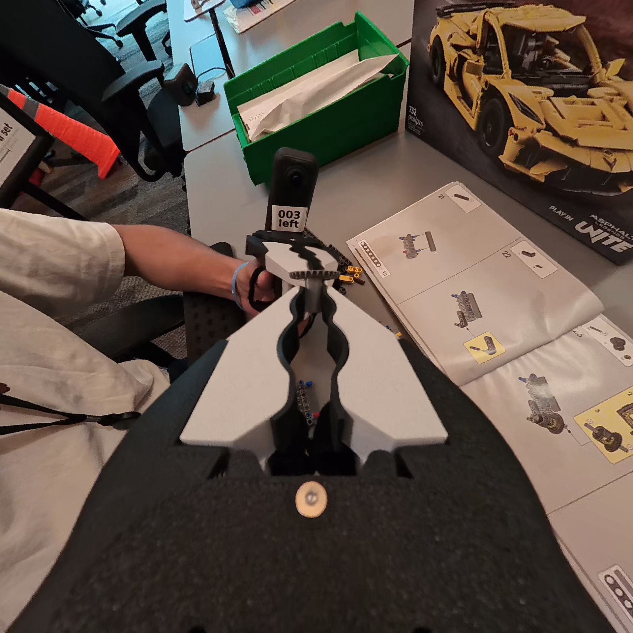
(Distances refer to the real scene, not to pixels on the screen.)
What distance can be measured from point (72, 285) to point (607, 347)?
66.3cm

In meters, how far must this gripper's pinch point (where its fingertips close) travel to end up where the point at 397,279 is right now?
0.26

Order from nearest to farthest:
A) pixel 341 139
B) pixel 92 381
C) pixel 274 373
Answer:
pixel 274 373, pixel 92 381, pixel 341 139

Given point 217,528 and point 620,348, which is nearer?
point 217,528

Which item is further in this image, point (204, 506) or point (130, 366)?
point (130, 366)

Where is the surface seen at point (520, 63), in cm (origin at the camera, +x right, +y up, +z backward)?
(21.4, 26.7, -28.0)

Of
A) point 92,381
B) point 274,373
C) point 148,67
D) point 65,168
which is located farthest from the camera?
point 65,168

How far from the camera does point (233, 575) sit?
41 mm

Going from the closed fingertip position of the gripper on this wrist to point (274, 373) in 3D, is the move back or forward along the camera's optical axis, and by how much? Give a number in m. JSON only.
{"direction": "back", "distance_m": 0.071}

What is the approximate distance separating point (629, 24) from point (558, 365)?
11.60 inches

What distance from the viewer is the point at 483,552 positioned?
0.04 metres

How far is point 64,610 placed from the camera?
0.04 metres

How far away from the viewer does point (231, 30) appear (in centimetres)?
82.3

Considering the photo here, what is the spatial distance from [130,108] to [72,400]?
42.46 inches

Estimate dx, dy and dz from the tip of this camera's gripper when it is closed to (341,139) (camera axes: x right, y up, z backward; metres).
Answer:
(0.044, 0.293, -0.312)

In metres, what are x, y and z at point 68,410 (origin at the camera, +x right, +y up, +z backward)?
(-0.297, -0.112, -0.317)

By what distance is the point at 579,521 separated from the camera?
24.5 cm

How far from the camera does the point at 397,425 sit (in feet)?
0.22

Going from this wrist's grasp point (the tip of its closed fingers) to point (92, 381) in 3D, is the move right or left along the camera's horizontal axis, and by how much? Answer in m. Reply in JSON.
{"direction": "left", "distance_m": 0.299}

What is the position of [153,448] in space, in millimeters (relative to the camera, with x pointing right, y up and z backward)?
(-38, -31, -62)

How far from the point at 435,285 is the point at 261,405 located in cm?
34.2

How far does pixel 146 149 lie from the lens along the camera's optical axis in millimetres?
1148

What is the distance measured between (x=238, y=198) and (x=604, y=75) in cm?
50.7

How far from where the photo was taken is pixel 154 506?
5.2 cm

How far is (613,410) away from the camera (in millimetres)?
266

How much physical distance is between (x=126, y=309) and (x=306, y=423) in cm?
44.2
